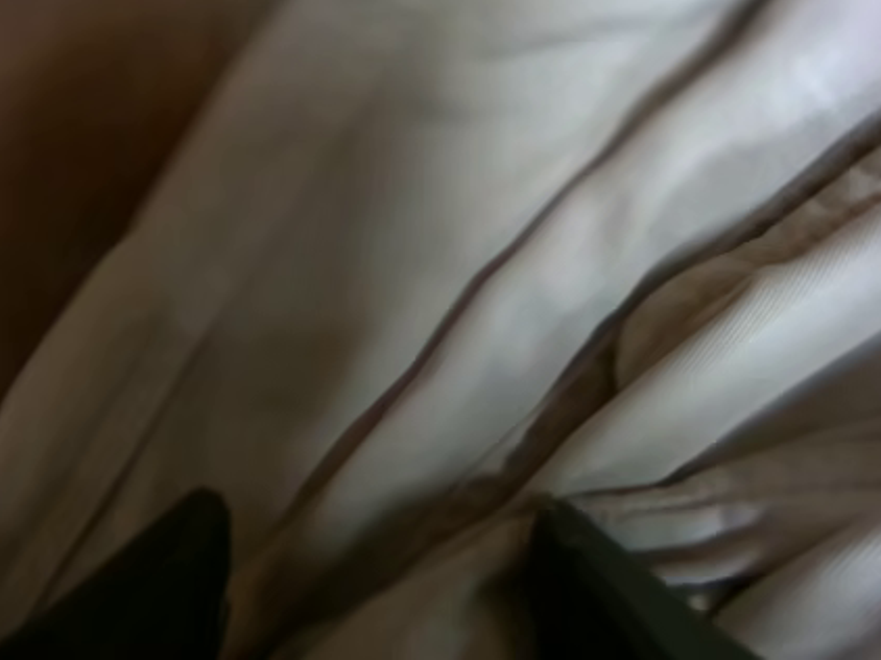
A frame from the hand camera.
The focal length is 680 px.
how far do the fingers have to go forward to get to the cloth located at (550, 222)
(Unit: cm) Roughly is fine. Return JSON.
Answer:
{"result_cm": 2}
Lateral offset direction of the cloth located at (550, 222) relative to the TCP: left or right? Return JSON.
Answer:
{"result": "right"}
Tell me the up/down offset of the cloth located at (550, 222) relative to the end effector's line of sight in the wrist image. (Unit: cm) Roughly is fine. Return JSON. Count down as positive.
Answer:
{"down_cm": -4}
